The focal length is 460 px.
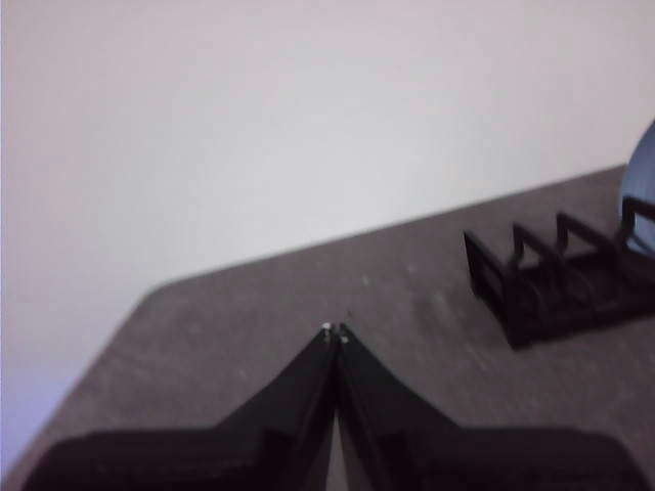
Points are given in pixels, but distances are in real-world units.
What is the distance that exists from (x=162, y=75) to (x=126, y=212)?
0.722 ft

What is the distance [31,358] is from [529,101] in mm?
937

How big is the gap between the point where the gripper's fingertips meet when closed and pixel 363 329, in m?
0.383

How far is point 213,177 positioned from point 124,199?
5.69 inches

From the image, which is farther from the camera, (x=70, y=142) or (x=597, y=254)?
(x=70, y=142)

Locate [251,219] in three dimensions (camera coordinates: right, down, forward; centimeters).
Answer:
(-13.7, -4.4, 76.0)

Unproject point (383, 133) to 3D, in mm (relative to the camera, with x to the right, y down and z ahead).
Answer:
(76, -177, 729)

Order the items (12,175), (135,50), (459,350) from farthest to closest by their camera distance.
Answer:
1. (12,175)
2. (135,50)
3. (459,350)

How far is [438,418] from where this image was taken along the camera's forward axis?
0.269ft

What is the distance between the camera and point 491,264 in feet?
1.395

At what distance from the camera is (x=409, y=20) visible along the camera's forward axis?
26.67 inches

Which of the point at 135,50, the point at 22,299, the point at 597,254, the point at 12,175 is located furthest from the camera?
the point at 22,299

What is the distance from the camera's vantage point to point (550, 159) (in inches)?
30.07

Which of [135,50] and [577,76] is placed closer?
[135,50]

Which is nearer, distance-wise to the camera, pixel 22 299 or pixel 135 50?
pixel 135 50

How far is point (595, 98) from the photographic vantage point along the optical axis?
735mm

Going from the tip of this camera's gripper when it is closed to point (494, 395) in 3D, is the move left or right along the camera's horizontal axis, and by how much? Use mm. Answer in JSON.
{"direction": "right", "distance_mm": 129}

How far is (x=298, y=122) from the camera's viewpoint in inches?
28.09

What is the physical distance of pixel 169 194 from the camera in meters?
0.737

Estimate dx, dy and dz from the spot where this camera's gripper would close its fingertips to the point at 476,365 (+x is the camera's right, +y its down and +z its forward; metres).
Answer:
(0.125, 0.079, 0.279)

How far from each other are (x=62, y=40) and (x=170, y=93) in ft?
0.516

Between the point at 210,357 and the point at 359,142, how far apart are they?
395 millimetres

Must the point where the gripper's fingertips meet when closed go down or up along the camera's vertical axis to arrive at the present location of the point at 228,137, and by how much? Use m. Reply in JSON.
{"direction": "up", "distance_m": 0.194}

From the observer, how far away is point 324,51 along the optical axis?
2.243ft

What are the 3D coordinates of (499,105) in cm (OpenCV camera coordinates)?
(25.7, -21.9, 72.8)

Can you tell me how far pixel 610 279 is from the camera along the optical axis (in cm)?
46.5

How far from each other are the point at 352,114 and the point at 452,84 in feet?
0.521
